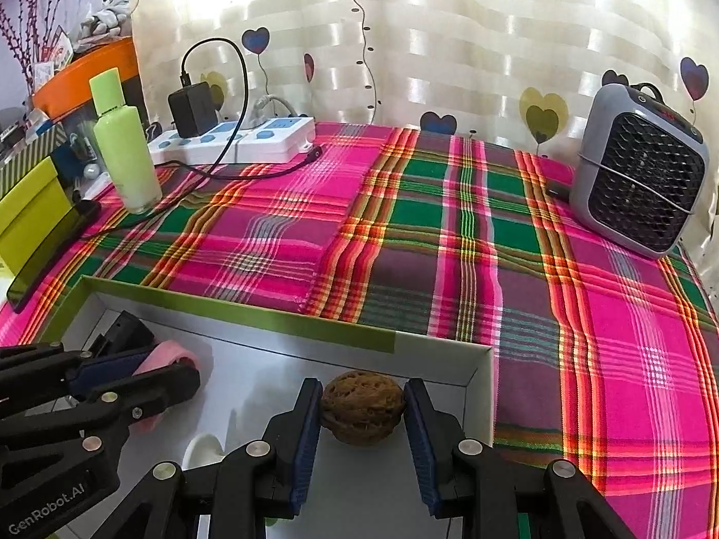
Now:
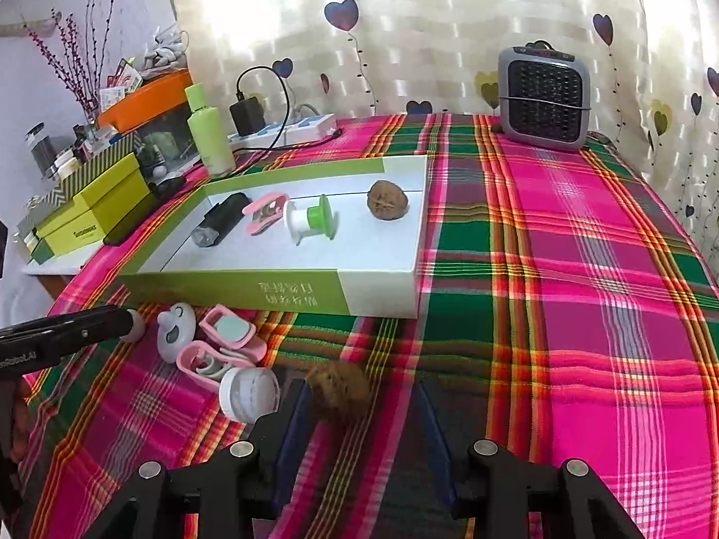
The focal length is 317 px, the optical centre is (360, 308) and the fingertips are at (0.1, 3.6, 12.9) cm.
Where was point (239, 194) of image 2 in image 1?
[135, 319]
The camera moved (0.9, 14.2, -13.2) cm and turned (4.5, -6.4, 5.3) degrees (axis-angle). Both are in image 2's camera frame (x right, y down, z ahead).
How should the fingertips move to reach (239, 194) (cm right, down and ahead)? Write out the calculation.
Match in image 1: (135, 319)
Lens distortion: too large to triangulate
Estimated depth ≈ 28.7 cm
Right of the camera ≈ -12.1 cm
Down from the camera ≈ -11.4 cm
Offset = (right, down, depth) − fingertips = (-12.1, -11.4, 28.7) − (0.1, 3.6, 12.9) = (-12.2, -15.0, 15.8) cm
Between the fingers? no
